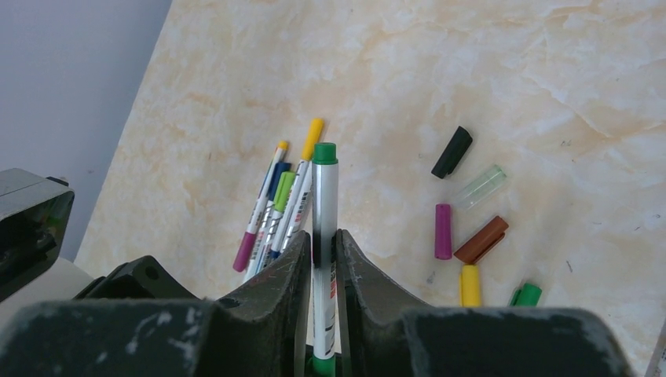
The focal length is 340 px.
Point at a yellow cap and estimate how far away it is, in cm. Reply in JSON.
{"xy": [317, 122], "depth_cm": 32.6}
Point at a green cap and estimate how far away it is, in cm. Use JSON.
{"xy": [287, 177], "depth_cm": 33.3}
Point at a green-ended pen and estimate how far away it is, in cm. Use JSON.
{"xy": [324, 160], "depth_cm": 13.0}
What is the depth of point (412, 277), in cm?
26.9
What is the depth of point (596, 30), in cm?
23.3
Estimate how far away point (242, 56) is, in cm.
40.9
